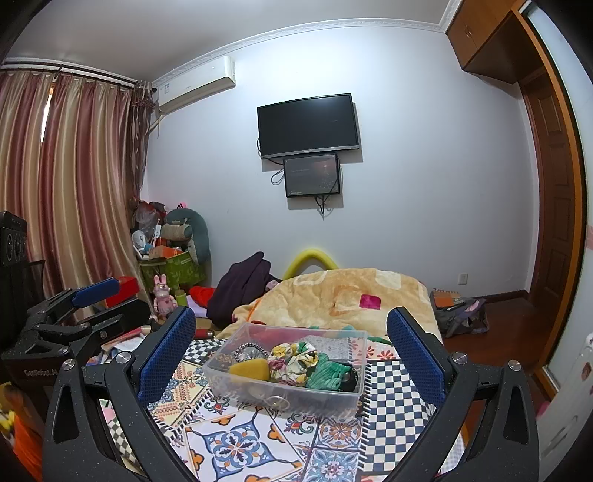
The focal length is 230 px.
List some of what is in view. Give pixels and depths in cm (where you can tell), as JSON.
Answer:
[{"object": "beaded hair band", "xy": [247, 352]}, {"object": "yellow sponge", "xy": [249, 370], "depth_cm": 31.2}, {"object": "bag", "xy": [460, 311], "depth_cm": 114.3}, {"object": "dark garment", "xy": [241, 285], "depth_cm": 105.9}, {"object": "clear plastic box", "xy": [285, 386]}, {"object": "yellow blanket", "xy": [352, 296], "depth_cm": 86.2}]

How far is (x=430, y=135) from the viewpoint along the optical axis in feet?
4.321

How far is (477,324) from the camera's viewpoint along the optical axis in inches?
43.91

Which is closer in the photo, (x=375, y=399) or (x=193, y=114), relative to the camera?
(x=375, y=399)

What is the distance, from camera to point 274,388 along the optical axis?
0.931 feet

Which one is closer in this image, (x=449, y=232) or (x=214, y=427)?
(x=214, y=427)

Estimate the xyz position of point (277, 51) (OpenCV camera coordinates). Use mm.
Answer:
(-104, -1666, 1435)

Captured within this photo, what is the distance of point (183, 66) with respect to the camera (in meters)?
1.609

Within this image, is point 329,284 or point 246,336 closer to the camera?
point 246,336

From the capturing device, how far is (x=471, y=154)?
1.247 metres

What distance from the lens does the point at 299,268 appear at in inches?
70.39

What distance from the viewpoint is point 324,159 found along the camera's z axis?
4.942ft

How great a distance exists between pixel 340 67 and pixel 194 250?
6.251ft

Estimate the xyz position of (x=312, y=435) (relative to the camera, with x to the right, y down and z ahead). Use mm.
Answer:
(33, 275, 246)

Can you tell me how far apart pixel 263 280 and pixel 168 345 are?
1032 mm

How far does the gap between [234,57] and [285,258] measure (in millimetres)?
1909

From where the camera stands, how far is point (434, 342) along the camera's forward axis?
0.078 m

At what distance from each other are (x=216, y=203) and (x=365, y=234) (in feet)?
4.070
